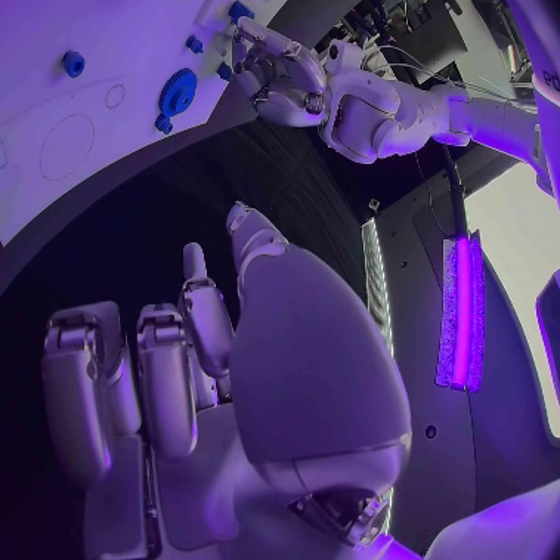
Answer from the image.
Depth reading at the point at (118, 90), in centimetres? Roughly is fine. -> 12 centimetres from the camera.
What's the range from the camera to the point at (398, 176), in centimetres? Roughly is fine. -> That's 249 centimetres.
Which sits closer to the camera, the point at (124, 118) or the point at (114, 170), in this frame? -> Closer: the point at (124, 118)
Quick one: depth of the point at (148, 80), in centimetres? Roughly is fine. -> Depth: 15 centimetres.
